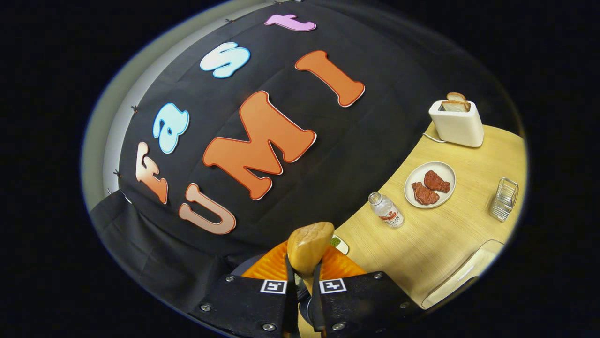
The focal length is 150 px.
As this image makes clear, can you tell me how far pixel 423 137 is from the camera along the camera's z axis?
0.532m

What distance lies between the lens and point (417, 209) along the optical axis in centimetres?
37.7

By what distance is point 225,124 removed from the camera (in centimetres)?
44.8

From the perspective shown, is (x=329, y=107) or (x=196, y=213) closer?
(x=329, y=107)

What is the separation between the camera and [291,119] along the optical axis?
1.564ft

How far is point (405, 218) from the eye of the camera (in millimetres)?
399

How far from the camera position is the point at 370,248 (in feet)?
1.412

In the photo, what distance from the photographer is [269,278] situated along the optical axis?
71mm

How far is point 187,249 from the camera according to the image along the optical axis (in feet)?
1.971

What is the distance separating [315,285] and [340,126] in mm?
535

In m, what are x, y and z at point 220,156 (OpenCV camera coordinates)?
(-0.286, -0.067, 0.477)

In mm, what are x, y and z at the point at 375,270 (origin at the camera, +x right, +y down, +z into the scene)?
(243, 360, 340)

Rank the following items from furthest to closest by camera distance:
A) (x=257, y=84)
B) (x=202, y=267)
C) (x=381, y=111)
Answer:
(x=202, y=267) > (x=381, y=111) > (x=257, y=84)

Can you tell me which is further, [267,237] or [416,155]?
[267,237]

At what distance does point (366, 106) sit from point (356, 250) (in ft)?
2.074

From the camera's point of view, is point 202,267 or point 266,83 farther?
point 202,267

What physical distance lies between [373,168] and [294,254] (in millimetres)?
586

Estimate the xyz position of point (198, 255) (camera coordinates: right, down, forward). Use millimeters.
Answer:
(-624, 572, 620)

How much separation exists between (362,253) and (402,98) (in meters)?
0.767

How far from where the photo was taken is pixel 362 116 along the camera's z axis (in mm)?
504

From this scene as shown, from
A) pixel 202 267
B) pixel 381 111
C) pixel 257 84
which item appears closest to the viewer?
pixel 257 84

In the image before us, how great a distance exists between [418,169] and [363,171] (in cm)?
23.6

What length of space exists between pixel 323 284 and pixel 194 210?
0.726 m
